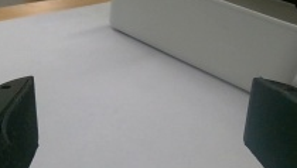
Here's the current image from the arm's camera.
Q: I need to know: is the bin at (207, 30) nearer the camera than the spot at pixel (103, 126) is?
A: Nope
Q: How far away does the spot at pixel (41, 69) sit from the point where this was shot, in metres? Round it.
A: 0.34 metres
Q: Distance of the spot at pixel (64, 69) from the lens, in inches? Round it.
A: 14 inches
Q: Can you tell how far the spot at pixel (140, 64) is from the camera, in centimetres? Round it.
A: 40 centimetres
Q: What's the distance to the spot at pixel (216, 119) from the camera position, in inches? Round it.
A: 13 inches
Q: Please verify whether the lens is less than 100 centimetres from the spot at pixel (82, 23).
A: Yep
